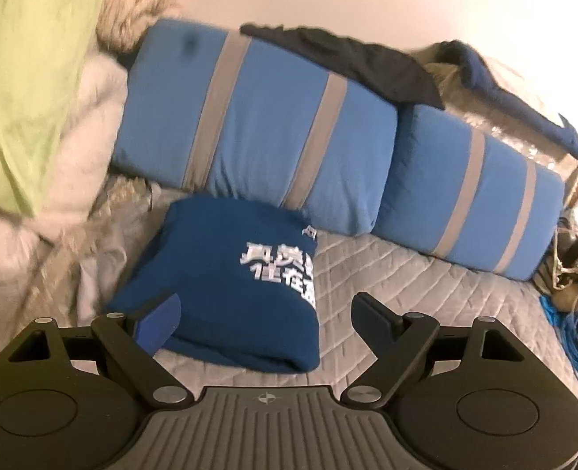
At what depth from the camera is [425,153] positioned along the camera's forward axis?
64.4 centimetres

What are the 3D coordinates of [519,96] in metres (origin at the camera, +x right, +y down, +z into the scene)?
(0.598, -0.340, 0.611)

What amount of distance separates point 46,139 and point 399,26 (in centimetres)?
93.5

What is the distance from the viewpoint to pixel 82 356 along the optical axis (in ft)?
0.26

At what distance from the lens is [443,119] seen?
2.085 feet

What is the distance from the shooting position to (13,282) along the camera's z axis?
0.32 meters

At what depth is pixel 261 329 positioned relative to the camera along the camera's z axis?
0.35 metres

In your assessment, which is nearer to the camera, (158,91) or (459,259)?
(158,91)

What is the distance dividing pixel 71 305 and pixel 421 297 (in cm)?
62.5

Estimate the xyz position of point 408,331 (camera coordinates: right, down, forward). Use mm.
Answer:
(35, 28, 87)

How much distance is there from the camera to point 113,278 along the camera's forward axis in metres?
0.39

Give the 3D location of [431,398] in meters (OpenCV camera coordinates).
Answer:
(0.030, 0.035, 0.057)

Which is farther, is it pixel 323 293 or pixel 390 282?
pixel 390 282

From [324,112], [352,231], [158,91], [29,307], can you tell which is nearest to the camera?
[29,307]

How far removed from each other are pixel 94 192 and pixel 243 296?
0.30 m

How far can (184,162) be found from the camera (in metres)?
0.57

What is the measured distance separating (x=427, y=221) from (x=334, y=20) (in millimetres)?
617

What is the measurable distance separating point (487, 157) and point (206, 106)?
0.64m

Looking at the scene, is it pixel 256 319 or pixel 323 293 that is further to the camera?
pixel 323 293

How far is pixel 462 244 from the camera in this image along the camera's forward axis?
71.2 cm

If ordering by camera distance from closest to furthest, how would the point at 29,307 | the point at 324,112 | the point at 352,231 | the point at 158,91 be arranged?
the point at 29,307 < the point at 158,91 < the point at 324,112 < the point at 352,231

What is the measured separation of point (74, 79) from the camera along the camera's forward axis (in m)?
0.27

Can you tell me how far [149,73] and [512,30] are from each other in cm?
110.1
